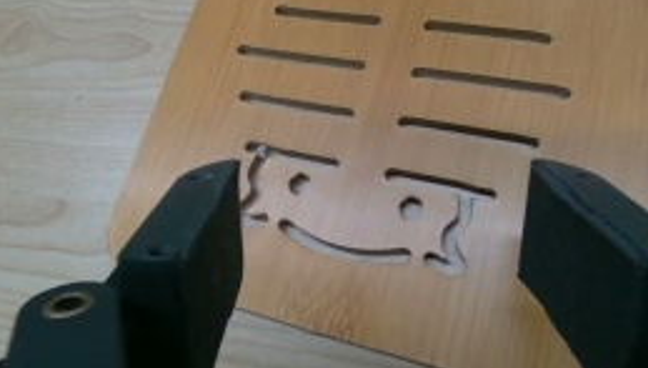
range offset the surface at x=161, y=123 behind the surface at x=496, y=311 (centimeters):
4.3
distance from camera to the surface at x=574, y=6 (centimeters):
14.4
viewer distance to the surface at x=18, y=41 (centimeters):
20.1
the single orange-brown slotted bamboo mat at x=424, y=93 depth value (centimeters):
14.8
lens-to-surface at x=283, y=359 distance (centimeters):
14.0
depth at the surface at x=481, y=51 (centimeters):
14.7
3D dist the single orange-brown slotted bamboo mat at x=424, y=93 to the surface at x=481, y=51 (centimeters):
2.0
